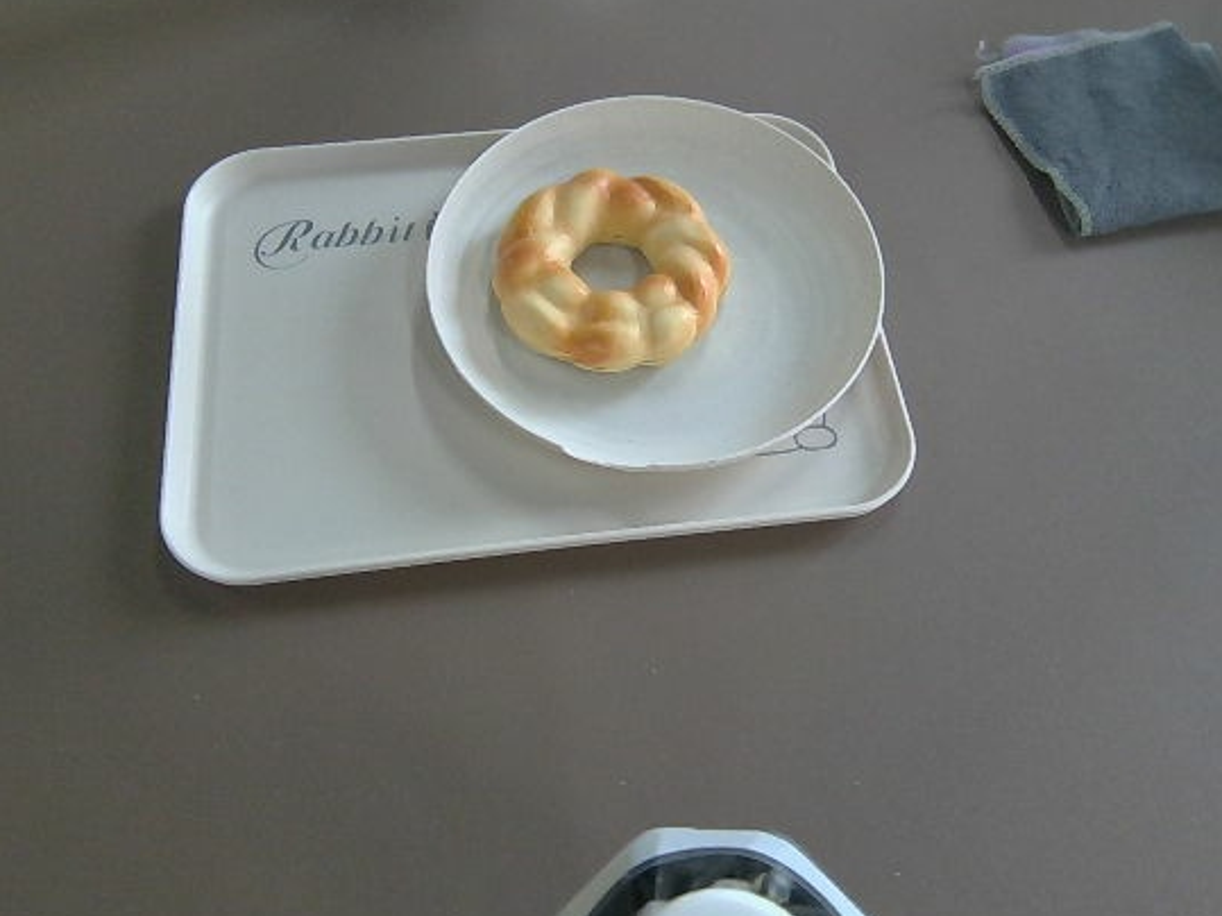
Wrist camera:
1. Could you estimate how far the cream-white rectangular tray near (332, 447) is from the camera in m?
0.445m
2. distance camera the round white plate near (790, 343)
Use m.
0.473m
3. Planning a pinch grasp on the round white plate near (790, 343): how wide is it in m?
0.200m
